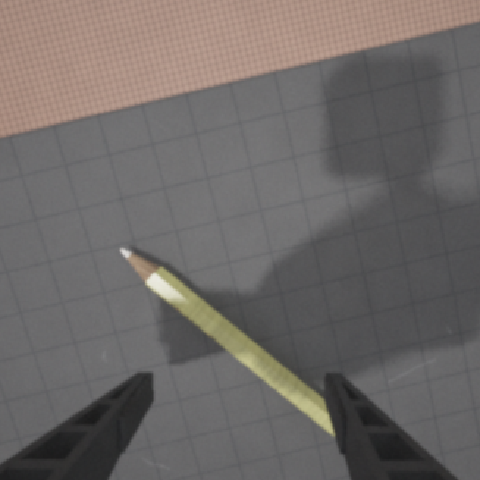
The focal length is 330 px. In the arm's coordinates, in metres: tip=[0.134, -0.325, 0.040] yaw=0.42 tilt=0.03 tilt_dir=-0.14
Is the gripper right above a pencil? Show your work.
Pencil: at (231, 339)
Spot straight below the gripper: (241, 357)
Error right in the picture ≈ -0.003 m
Error up in the picture ≈ 0.012 m
Picture right, in the arm's axes = (cos(yaw), sin(yaw)) = (cos(0.42), sin(0.42)) = (0.913, 0.408)
Picture up, in the arm's axes = (-sin(yaw), cos(yaw)) = (-0.408, 0.913)
Move = error right × picture right + error up × picture up = -0.003 × (0.913, 0.408) + 0.012 × (-0.408, 0.913) = (-0.008, 0.010) m
Target = tip + move = (0.134, -0.325) + (-0.008, 0.010) = (0.126, -0.315) m
Distance to move = √((-0.008)² + 0.010²) = 0.013 m
Lined up (within 0.02 m)? 0.013 < 0.02, so yes
